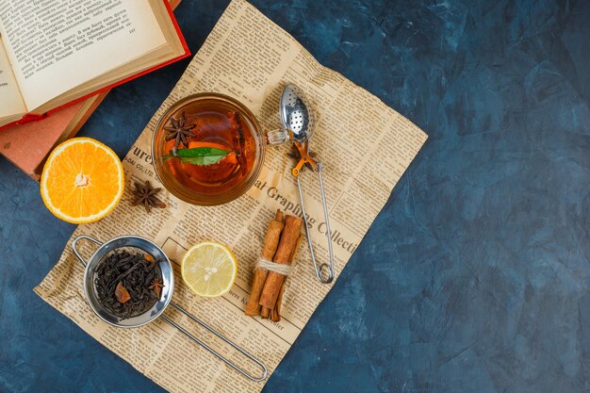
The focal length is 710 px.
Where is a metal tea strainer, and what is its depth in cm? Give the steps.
Position in the image: (156, 307)
Endpoints: (73, 239), (264, 379)
Span in the image = sqrt((264 - 73)^2 + (379 - 239)^2) = 237 px
Physical span ≈ 19.8 cm
Distance = focal length * physical span / span in the image = 710 * 19.8 / 237 = 59.3 cm
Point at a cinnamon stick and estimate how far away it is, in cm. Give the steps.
Position in the image: (266, 254)
Endpoints: (249, 315), (280, 210)
Span in the image = sqrt((280 - 249)^2 + (315 - 210)^2) = 109 px
Physical span ≈ 9.2 cm
Distance = focal length * physical span / span in the image = 710 * 9.2 / 109 = 59.9 cm
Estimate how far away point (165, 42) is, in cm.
56.0
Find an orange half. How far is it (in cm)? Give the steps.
Position in the image: (82, 181)
Endpoints: (60, 219), (102, 143)
Span in the image = sqrt((102 - 60)^2 + (219 - 143)^2) = 87 px
Physical span ≈ 7.0 cm
Distance = focal length * physical span / span in the image = 710 * 7.0 / 87 = 57.1 cm
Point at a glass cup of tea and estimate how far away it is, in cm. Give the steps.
Position in the image: (208, 149)
Endpoints: (161, 181), (254, 117)
Span in the image = sqrt((254 - 161)^2 + (181 - 117)^2) = 113 px
Physical span ≈ 9.2 cm
Distance = focal length * physical span / span in the image = 710 * 9.2 / 113 = 57.8 cm
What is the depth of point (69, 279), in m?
0.606
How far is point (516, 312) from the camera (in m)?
0.628
